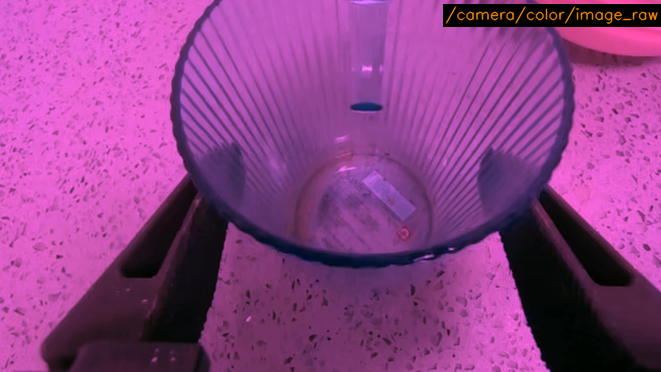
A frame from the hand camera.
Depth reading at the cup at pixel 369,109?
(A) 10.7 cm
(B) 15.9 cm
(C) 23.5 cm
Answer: (B)
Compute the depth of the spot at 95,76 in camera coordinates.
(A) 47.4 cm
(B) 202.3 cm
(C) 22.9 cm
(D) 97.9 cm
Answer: (C)
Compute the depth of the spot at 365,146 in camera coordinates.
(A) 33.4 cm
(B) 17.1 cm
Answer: (B)
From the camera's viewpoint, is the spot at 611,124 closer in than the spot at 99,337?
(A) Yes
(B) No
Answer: (B)
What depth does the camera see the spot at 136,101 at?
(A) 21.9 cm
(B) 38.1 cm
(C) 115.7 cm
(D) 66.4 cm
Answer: (A)
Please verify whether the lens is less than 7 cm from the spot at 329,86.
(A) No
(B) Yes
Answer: (A)
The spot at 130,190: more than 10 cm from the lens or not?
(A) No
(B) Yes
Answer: (B)
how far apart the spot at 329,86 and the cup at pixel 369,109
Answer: 2.2 cm
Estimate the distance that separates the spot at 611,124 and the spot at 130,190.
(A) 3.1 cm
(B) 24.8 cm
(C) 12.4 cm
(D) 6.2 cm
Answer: (B)
